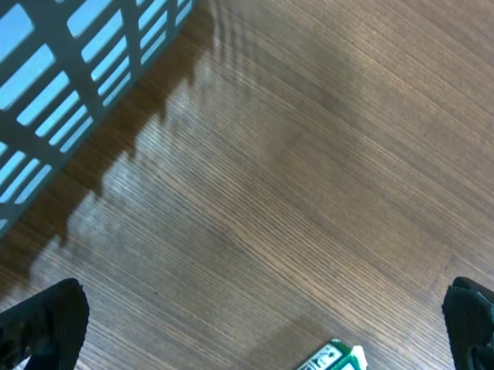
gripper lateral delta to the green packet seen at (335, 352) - 47 mm right
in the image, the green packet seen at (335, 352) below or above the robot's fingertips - below
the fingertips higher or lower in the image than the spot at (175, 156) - lower
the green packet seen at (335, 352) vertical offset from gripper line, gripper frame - 148 mm down
